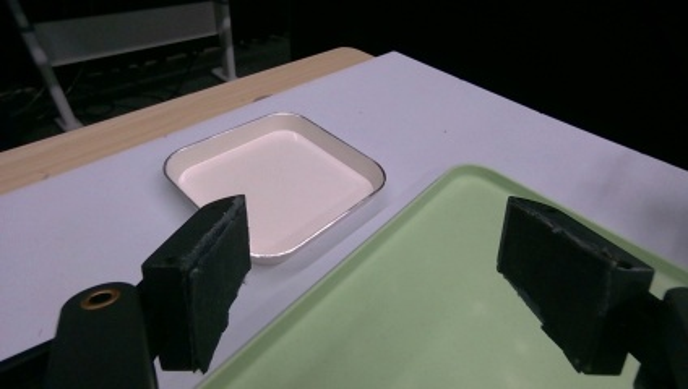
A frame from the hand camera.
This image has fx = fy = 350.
Of the two, the surface at (434, 117) and the surface at (68, 237), the one nearest the camera is the surface at (68, 237).
The camera sees the surface at (679, 232) at a depth of 33.0 centimetres.
The 3D distance between the surface at (68, 237) and the surface at (167, 349) comes to 25.1 centimetres.
Of the surface at (151, 38) and the surface at (167, 349), the shallower in depth is the surface at (167, 349).
The surface at (263, 115) lies at roughly 39.8 centimetres from the camera.
In this image, the depth of the surface at (279, 352) is roughly 20.6 centimetres.
In the real scene, the surface at (679, 232) and the surface at (434, 117) are separated by 26.6 centimetres, point to point.
The straight-line distance between the surface at (151, 38) and the surface at (279, 352) is 164.3 centimetres.
